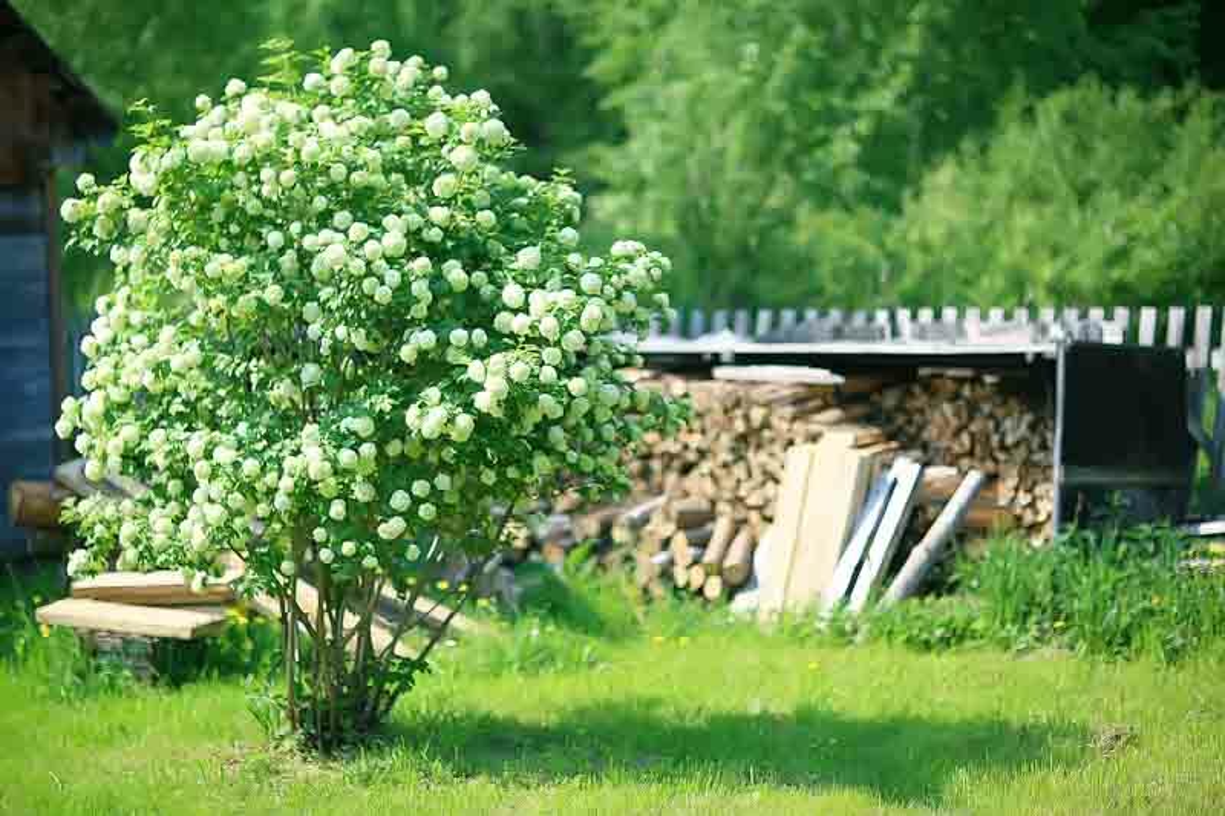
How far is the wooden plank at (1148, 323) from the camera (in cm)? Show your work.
Edge pixels: (1149, 306), (1145, 345)
True size ≈ 29.7 cm
Apparent size = sqrt((1149 - 1145)^2 + (345 - 306)^2) = 39 px
Focal length ≈ 1380 px
Depth = focal length * true size / apparent size = 1380 * 29.7 / 39 = 1050.9 cm
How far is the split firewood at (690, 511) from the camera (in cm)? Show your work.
Edge pixels: (671, 514), (714, 514)
True size ≈ 31.4 cm
Apparent size = 714 - 671 = 43 px
Depth = focal length * true size / apparent size = 1380 * 31.4 / 43 = 1007.7 cm
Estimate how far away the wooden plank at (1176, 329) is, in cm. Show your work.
Edge pixels: (1177, 306), (1174, 347)
True size ≈ 31.2 cm
Apparent size = sqrt((1177 - 1174)^2 + (347 - 306)^2) = 41 px
Depth = focal length * true size / apparent size = 1380 * 31.2 / 41 = 1050.1 cm
